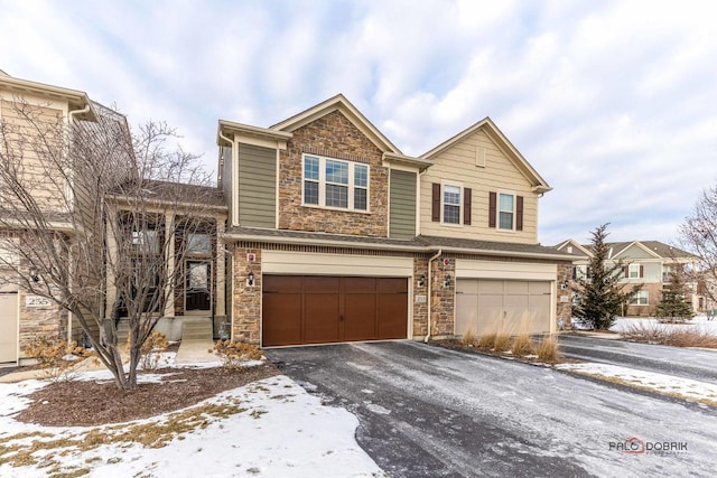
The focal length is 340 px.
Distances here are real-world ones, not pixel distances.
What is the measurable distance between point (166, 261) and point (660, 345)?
15670mm

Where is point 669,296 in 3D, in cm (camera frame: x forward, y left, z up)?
(2166, -1983, -364)

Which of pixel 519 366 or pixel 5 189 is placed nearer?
pixel 5 189

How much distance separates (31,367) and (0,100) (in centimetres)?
620

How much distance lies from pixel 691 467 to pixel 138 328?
7.69 metres

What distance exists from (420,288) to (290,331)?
468 centimetres

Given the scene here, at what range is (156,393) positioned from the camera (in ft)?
18.6

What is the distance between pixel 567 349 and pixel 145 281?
11.6 meters

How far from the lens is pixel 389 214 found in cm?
1209

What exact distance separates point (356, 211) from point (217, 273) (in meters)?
5.44

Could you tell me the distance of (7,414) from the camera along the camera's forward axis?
491cm

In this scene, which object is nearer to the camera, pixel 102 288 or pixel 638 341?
pixel 102 288

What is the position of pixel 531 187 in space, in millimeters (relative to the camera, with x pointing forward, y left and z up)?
(14945, -7617, 2268)

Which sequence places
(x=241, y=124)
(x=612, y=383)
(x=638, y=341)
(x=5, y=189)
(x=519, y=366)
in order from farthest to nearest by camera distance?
(x=638, y=341), (x=241, y=124), (x=519, y=366), (x=612, y=383), (x=5, y=189)

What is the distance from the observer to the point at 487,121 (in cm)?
1394

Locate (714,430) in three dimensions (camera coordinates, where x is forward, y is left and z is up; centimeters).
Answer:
(462, -484, -261)

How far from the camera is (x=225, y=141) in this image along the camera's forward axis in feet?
36.1

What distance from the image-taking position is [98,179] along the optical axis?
5270mm

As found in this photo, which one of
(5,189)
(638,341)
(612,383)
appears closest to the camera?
(5,189)

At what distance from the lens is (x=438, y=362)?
8570 millimetres

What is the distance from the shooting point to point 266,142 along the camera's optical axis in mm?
10312

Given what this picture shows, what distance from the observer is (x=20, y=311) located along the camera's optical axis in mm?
8273
